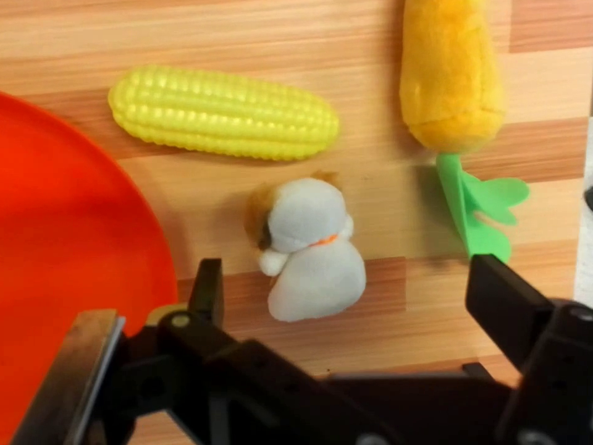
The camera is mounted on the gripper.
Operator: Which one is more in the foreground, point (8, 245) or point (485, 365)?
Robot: Point (8, 245).
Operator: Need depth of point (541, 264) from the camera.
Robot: 23.2 cm.
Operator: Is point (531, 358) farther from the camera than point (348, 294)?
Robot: No.
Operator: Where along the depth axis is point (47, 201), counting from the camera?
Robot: 19.6 cm.
